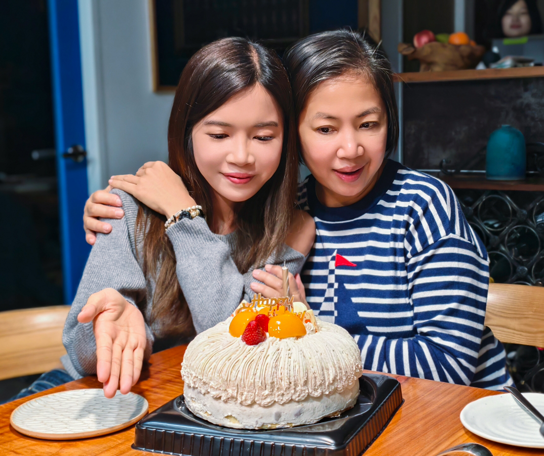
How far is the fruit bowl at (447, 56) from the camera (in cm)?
195.2
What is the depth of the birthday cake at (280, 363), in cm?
76.1
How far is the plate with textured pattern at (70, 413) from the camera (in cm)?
86.7
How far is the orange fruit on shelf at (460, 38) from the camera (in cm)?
203.1
